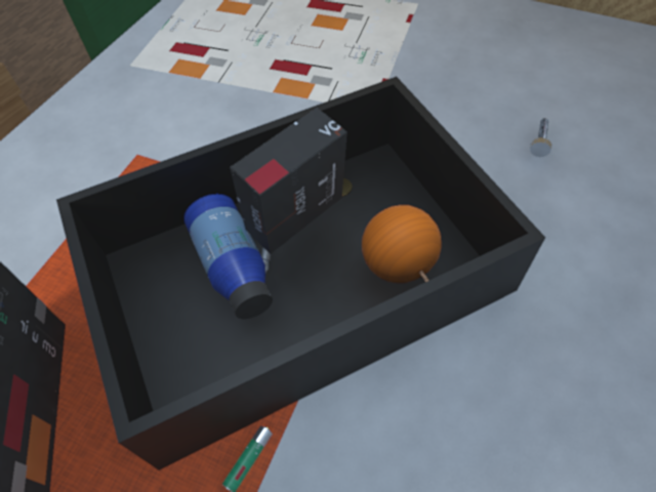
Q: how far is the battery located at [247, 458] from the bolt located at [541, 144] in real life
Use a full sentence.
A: The real-world distance between the bolt located at [541, 144] and the battery located at [247, 458] is approximately 37.7cm.
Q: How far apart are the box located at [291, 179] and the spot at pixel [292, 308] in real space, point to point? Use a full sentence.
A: The box located at [291, 179] and the spot at pixel [292, 308] are 11.5cm apart.
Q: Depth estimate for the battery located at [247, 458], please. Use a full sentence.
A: Judging by eye, the battery located at [247, 458] is 34.3cm from the camera.
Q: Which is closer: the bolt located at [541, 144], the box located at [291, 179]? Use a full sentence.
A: Of the bolt located at [541, 144] and the box located at [291, 179], the one in front from the camera's view is the box.
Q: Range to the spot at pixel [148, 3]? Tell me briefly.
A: The spot at pixel [148, 3] is at a depth of 156.8cm.
